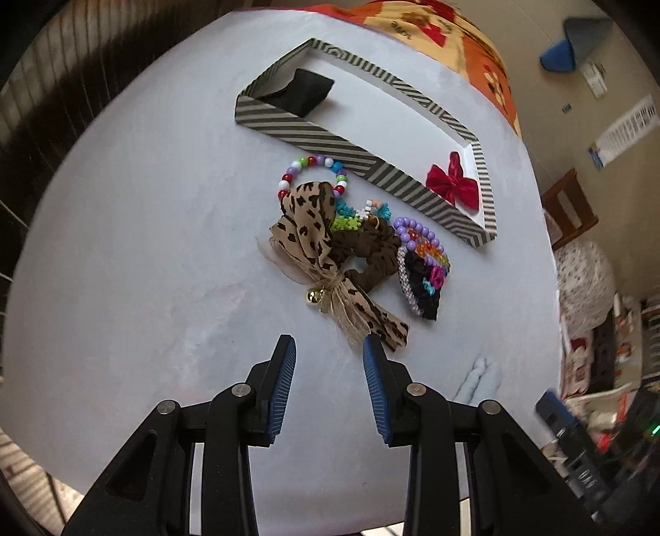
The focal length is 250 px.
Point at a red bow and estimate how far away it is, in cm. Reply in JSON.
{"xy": [450, 185], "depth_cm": 27.9}
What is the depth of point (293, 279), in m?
0.193
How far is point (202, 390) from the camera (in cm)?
14.6
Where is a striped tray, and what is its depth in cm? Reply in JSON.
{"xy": [253, 114], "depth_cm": 19.5}
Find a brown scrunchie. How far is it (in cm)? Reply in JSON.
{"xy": [376, 244], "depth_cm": 20.9}
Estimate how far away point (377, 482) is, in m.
0.172
